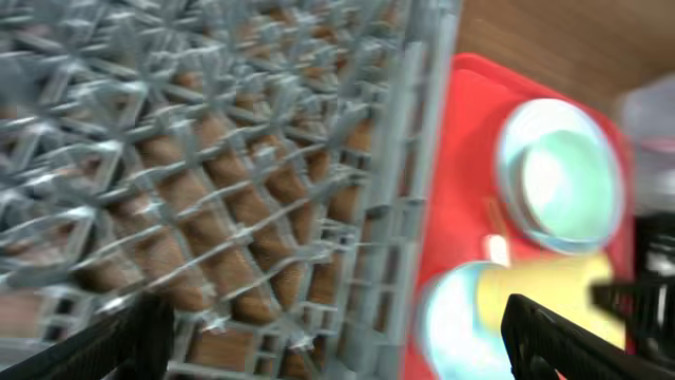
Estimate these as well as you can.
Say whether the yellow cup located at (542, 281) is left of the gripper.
no
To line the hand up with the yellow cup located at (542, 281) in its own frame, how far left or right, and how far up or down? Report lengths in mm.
right 155 mm; down 102 mm
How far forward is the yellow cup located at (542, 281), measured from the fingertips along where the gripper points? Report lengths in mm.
approximately 131 mm
